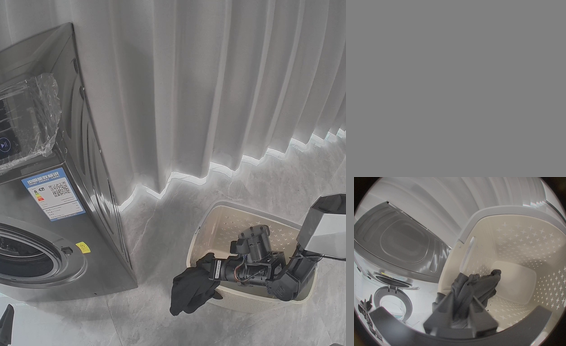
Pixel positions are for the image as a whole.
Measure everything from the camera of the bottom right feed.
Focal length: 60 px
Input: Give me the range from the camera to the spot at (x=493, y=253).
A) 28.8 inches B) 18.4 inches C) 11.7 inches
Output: C)
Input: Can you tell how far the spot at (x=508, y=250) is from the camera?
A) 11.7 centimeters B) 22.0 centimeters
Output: B)
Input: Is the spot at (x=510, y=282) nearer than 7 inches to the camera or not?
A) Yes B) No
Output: B)
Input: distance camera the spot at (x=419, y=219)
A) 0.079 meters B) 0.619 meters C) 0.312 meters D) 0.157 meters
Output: C)
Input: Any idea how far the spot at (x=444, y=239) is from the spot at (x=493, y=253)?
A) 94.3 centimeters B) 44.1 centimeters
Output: B)
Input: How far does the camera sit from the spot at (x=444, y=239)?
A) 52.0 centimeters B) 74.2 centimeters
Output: A)
